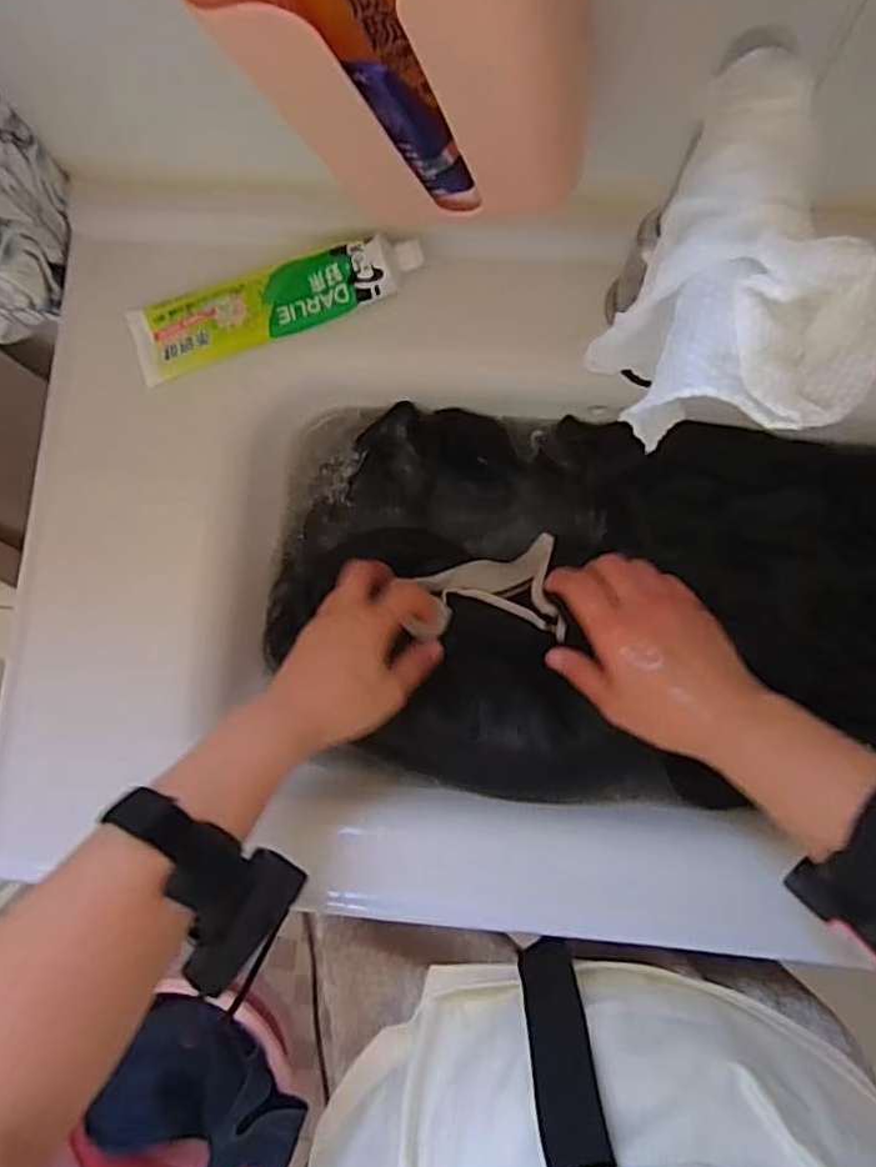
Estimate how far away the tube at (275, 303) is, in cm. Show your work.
Opposite edges: (137, 351), (421, 247)
Actual span ≈ 20.6 cm
Span in the image = sqrt((421 - 137)^2 + (351 - 247)^2) = 302 px
Focal length ≈ 740 px
Distance from the camera = focal length * actual span / span in the image = 740 * 20.6 / 302 = 50.5 cm
